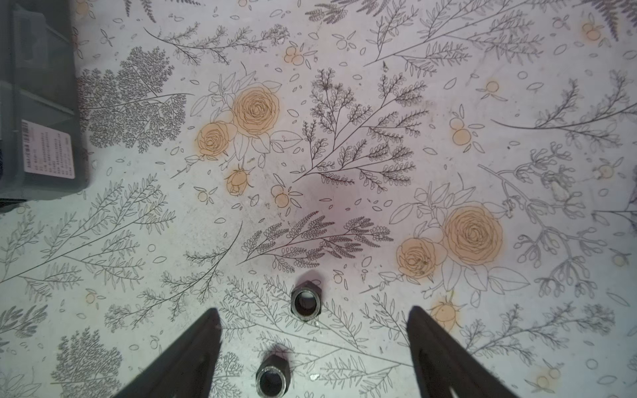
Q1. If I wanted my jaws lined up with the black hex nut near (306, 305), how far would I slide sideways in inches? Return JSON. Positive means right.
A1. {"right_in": -0.2}

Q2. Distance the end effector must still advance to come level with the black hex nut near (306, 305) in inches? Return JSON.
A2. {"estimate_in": 1.9}

